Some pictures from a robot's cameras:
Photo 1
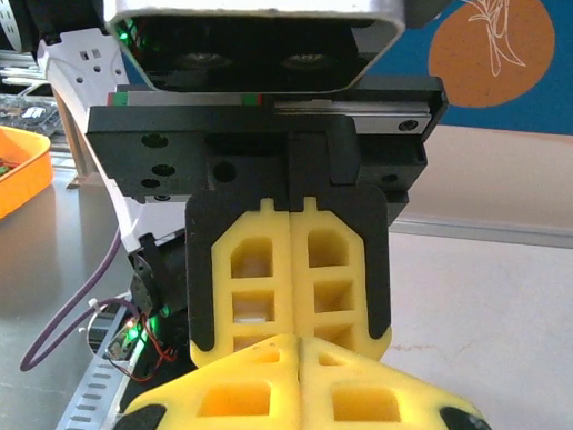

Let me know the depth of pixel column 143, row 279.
About 0.380 m
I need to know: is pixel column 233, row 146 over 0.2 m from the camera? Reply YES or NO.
NO
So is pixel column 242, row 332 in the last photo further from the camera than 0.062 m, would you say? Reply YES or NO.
YES
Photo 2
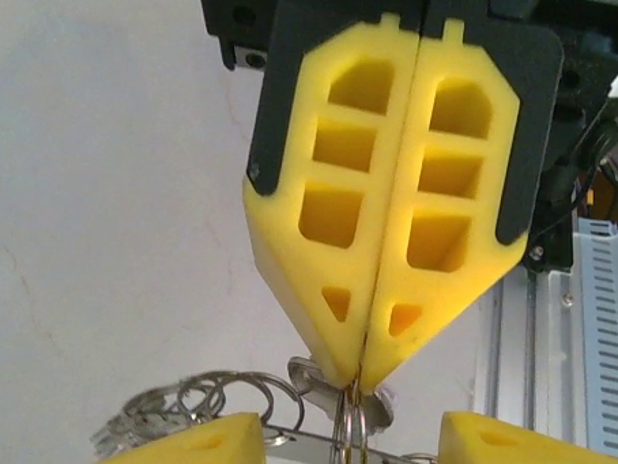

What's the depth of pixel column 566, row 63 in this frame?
About 0.122 m
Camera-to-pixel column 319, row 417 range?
About 0.407 m
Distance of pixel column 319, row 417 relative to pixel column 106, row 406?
About 0.163 m
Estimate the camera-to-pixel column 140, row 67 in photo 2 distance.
About 0.661 m
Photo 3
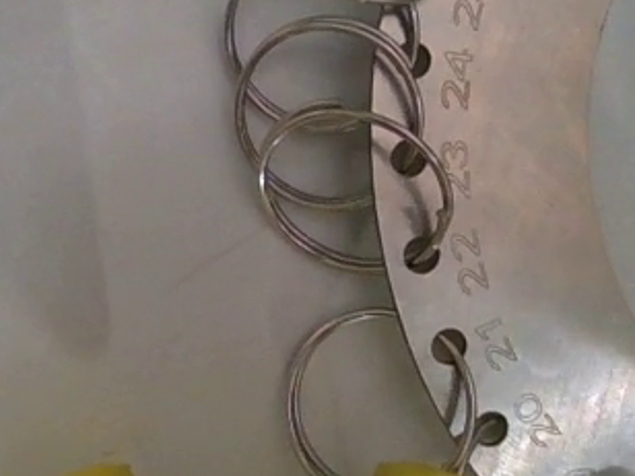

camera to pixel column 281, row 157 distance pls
About 0.102 m
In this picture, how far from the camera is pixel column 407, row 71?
About 0.101 m
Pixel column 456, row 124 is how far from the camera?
About 0.106 m
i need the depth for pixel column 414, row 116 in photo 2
About 0.092 m
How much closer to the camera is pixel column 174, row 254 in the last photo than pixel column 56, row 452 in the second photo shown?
0.297 m
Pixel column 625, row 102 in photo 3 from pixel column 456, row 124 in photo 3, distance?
About 0.024 m
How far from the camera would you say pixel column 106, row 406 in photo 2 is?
About 0.416 m
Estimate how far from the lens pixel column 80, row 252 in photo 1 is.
About 0.581 m
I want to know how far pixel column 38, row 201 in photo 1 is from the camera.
About 0.662 m
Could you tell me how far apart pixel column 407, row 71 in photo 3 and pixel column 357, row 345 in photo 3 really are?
About 0.035 m
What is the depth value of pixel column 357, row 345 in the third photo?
About 0.105 m
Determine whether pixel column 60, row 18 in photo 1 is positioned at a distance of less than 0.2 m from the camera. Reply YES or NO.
NO
